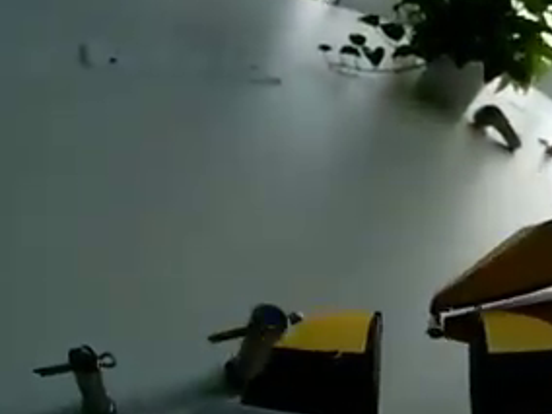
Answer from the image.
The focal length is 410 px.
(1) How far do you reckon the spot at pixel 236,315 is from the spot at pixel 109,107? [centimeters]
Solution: 24.9 cm
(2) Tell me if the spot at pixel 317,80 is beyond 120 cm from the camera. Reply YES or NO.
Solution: NO
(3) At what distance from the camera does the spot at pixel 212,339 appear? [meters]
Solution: 0.195 m
